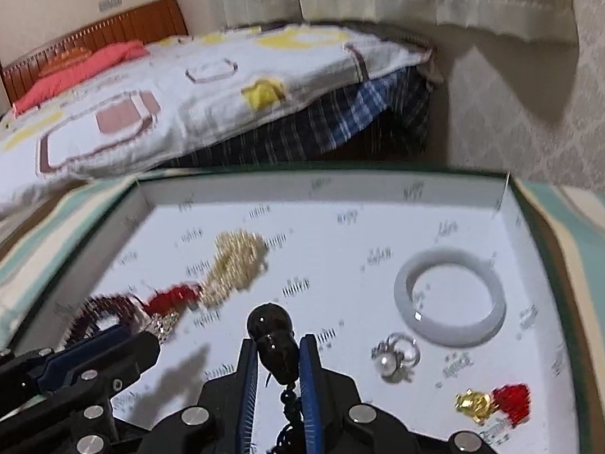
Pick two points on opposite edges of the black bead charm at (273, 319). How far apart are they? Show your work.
True size ≈ 1.6 cm
Edge pixels: (247, 326), (289, 315)
Apparent size = √((289 − 247)² + (326 − 315)²) = 43 px
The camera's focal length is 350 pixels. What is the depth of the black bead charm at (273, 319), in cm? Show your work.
Distance = focal length × true size / apparent size = 350 × 1.6 / 43 = 13.0 cm
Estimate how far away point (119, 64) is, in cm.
162.7
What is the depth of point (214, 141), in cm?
59.7
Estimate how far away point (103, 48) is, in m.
1.679
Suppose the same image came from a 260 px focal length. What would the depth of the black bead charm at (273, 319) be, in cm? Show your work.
Distance = focal length × true size / apparent size = 260 × 1.6 / 43 = 9.7 cm
